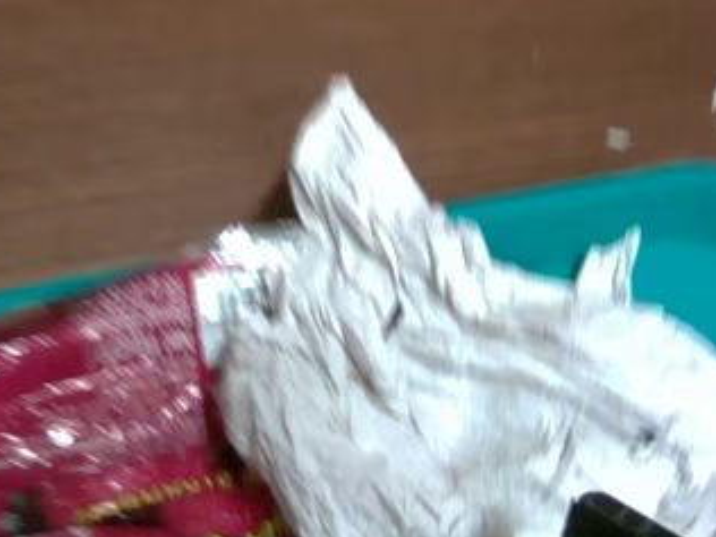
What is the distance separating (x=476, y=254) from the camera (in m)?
0.142

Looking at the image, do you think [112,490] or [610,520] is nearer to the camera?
[610,520]

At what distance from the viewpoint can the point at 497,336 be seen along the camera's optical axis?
13.6 centimetres

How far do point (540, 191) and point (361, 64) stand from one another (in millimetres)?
63

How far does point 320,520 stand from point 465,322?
0.144ft

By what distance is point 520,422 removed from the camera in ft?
0.438

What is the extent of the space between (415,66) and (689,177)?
0.077 metres

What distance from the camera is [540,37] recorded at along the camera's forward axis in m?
0.234

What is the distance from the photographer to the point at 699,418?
0.448ft

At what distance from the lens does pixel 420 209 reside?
0.147 metres

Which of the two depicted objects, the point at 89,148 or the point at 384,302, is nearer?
the point at 384,302

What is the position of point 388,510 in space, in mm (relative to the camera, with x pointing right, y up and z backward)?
(4, -38, -117)

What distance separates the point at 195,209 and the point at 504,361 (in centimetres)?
7.9

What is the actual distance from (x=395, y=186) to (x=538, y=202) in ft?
0.156

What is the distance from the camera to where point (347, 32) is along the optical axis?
0.213 meters

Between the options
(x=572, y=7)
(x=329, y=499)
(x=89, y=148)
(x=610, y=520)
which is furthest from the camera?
(x=572, y=7)

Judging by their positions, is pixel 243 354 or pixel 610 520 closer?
pixel 610 520

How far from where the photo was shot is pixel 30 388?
0.119 metres

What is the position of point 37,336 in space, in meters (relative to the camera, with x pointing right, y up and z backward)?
(-0.056, -0.012, -0.122)

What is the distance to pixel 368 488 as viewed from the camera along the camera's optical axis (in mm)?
119

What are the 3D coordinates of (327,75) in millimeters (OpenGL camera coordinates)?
(-9, 53, -203)

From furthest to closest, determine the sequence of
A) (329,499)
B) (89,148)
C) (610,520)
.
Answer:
(89,148)
(329,499)
(610,520)

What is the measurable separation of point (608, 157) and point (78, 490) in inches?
6.60
